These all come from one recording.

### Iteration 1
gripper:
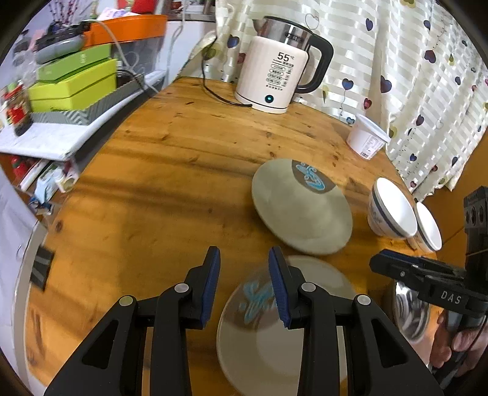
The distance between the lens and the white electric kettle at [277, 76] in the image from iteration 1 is 0.33 m.
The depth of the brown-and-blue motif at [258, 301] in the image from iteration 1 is 0.14 m.

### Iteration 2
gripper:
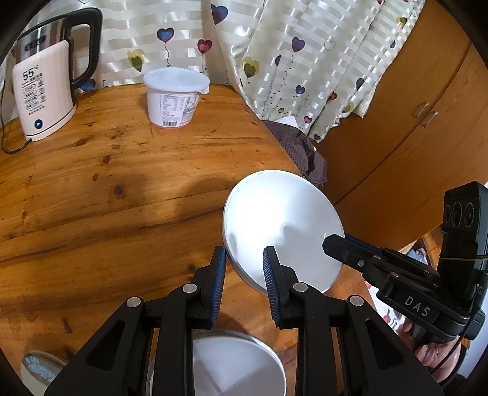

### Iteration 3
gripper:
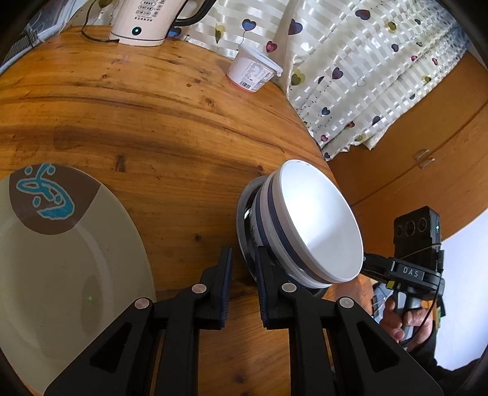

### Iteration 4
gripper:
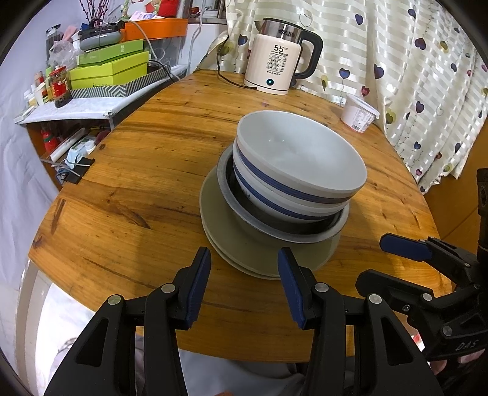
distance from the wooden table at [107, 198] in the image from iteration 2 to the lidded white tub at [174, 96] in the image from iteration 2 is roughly 0.18 m
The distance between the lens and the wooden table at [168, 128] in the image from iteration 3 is 0.19 m.
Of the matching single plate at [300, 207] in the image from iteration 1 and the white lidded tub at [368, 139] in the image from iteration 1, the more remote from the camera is the white lidded tub.
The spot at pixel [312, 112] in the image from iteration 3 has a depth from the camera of 0.82 m.
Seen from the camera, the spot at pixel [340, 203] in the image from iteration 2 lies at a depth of 0.92 m.
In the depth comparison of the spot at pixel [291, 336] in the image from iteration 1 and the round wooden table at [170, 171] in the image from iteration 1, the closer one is the spot at pixel [291, 336] in the image from iteration 1.
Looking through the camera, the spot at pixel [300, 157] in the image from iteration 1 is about 0.32 m away.
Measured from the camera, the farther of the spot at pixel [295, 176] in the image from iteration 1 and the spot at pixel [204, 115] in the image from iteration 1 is the spot at pixel [204, 115] in the image from iteration 1.
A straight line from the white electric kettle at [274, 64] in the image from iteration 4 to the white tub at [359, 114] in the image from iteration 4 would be 0.27 m long.
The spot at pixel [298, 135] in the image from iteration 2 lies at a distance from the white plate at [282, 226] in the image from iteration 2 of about 0.62 m.
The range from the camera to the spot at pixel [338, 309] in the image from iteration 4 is 0.06 m.
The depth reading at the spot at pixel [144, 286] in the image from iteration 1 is 0.14 m.
